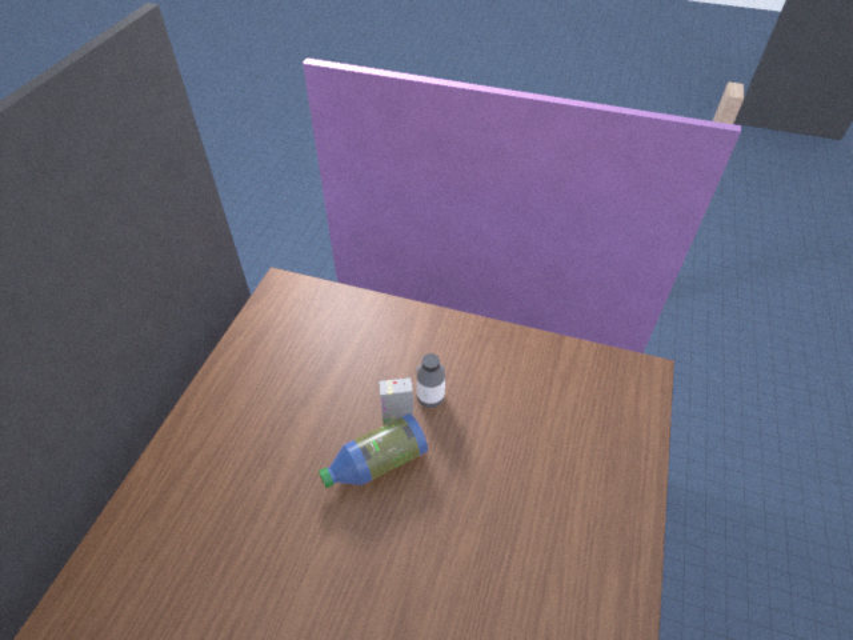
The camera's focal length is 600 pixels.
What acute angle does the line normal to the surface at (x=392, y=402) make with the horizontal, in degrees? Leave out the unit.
0
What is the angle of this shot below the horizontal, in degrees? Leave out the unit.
49
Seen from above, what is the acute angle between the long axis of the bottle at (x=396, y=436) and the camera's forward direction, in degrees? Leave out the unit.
60
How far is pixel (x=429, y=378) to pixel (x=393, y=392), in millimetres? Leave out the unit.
75
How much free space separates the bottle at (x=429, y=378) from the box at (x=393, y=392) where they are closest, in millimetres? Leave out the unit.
21
